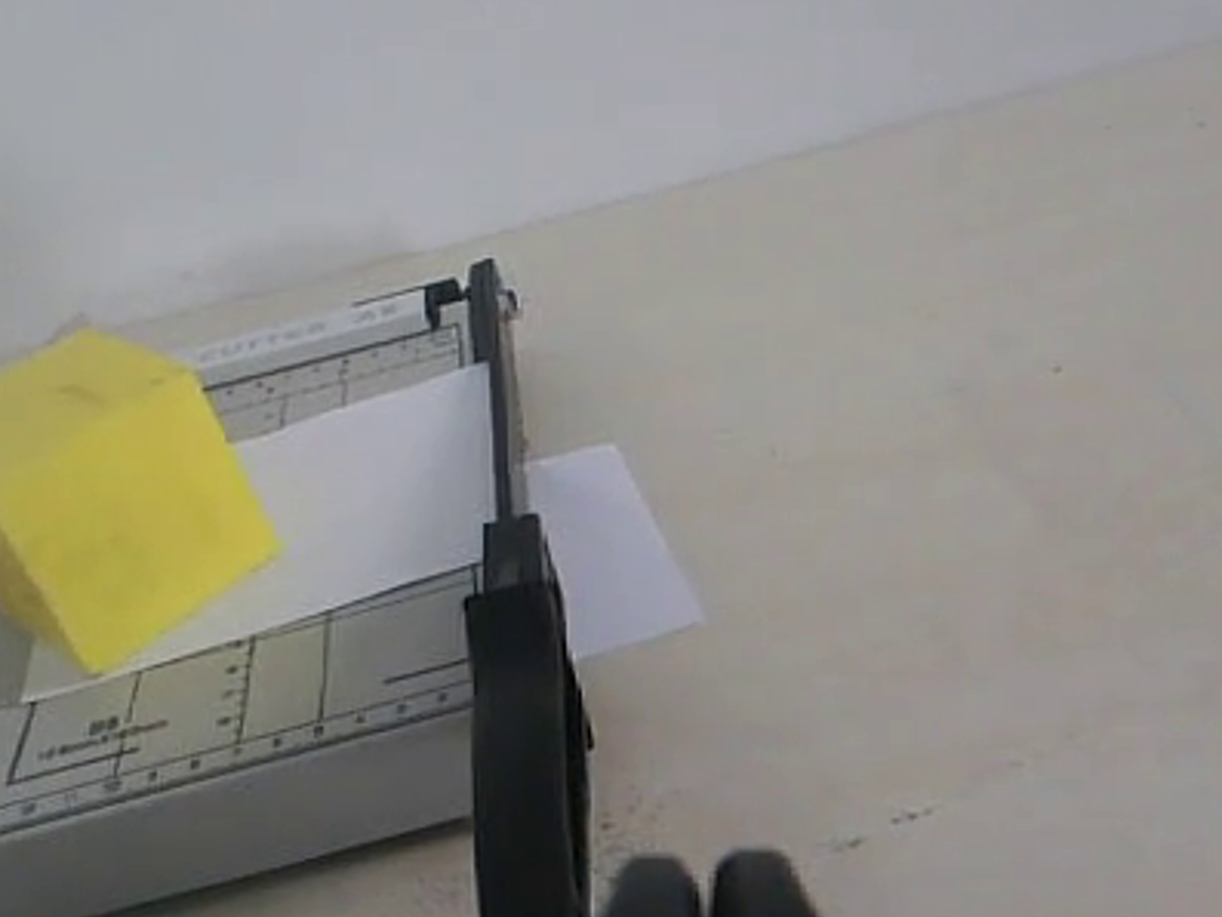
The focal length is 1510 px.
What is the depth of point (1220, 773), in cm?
34.2
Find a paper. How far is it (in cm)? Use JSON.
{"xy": [370, 484], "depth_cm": 44.9}
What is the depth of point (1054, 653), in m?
0.384
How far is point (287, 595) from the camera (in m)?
0.412
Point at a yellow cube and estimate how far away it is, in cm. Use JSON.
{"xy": [84, 481], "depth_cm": 38.2}
